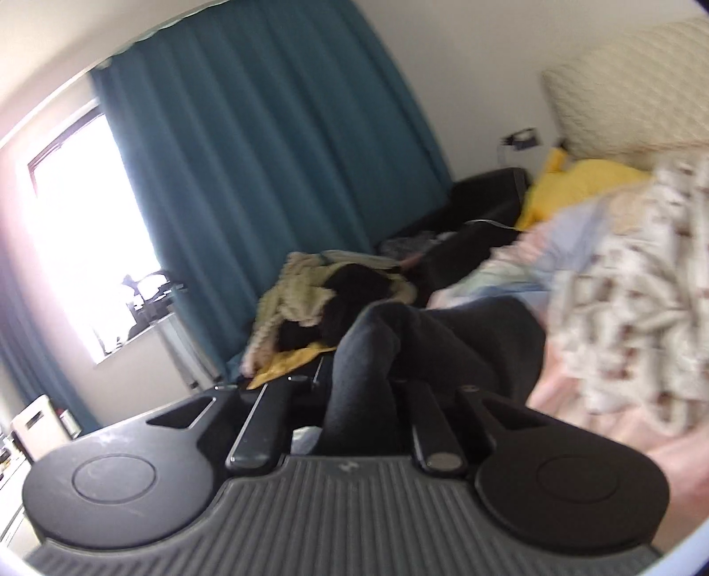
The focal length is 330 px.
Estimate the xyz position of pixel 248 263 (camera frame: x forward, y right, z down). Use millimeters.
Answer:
(1604, -493, -122)

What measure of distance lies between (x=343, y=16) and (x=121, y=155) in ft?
4.897

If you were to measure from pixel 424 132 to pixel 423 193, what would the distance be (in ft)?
1.207

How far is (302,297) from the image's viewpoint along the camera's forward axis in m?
1.325

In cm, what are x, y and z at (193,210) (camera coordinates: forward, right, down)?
(148.6, -76.5, -38.3)

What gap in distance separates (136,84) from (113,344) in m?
1.509

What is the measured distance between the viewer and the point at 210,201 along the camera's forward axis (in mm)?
1509

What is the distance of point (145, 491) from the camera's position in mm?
42

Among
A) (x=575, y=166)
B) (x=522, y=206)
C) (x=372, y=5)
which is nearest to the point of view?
(x=575, y=166)

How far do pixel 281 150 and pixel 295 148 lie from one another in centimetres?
8.2

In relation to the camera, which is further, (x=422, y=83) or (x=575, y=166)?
(x=422, y=83)

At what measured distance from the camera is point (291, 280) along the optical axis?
1.403 m

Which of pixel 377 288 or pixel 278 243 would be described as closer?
pixel 377 288

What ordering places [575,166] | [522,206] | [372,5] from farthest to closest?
[372,5] > [522,206] > [575,166]

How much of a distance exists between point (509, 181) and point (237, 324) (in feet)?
4.883

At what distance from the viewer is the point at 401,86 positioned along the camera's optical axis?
1637mm

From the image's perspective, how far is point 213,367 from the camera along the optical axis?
1349mm

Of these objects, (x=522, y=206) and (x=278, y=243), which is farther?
(x=278, y=243)

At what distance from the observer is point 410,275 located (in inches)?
55.53

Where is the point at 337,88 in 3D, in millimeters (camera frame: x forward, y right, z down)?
(1559, -51, -1080)

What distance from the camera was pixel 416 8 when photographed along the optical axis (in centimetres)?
117.3

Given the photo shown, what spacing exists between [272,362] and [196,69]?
1.557m

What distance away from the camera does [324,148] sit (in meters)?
1.591
